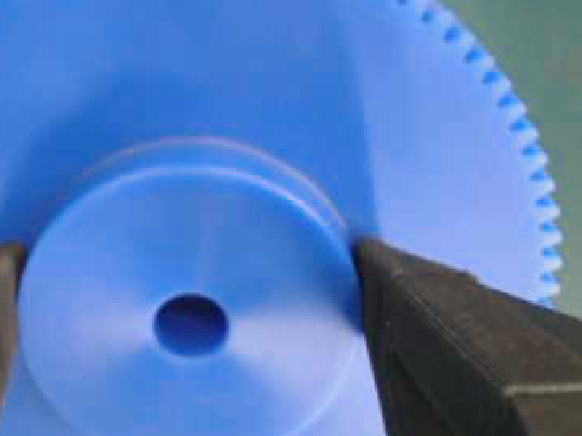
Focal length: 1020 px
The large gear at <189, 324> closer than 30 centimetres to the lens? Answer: yes
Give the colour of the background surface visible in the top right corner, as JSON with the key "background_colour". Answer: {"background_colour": "green"}
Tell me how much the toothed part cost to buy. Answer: The photo doesn't show what it cost, so I can't tell.
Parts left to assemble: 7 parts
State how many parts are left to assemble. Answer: 7 parts
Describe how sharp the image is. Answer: The image is fairly soft and blurry, with little fine detail.
